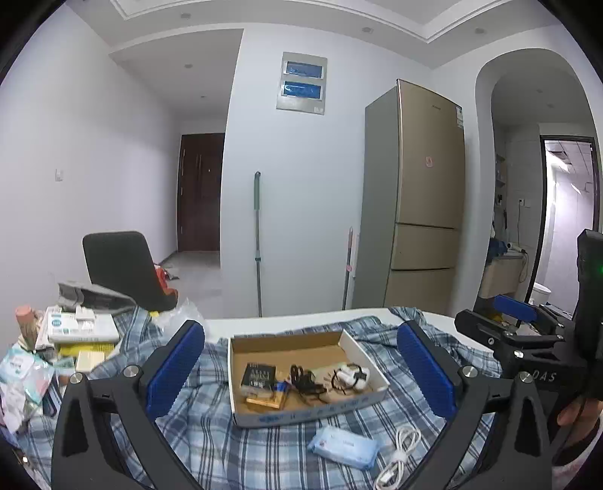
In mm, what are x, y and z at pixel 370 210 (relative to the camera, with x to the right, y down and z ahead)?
(445, -286, 1436)

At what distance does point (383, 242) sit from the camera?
50.00 inches

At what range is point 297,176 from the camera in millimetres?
1449

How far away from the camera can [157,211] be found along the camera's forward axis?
9.519 feet

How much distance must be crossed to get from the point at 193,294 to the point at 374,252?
1964 mm

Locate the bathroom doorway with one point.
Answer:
[569, 218]

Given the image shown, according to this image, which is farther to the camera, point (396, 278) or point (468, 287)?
point (468, 287)

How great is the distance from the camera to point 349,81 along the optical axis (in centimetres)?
133.0

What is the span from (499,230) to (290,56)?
8.984 feet

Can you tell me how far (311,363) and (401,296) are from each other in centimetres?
97.9

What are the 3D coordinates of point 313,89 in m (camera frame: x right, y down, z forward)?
(0.086, -1.141, 1.308)

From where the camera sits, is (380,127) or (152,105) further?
(152,105)

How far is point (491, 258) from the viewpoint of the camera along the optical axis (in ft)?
4.666

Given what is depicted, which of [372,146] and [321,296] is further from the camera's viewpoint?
[321,296]

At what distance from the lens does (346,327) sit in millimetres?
564

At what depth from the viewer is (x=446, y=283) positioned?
4.188 ft

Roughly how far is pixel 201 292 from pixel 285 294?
4.342 ft

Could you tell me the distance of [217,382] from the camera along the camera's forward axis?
32.7 cm
